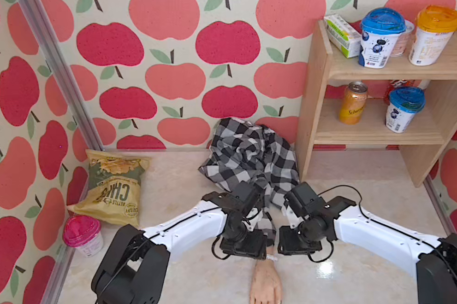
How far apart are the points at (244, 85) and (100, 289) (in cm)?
76.6
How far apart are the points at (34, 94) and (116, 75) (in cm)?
23.5
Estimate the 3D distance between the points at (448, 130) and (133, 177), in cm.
94.3
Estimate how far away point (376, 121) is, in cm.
101.6
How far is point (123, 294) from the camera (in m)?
0.500
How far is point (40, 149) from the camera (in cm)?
91.4
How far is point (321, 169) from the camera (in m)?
1.186
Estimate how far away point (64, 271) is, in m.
0.959
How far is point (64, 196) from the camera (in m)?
1.055
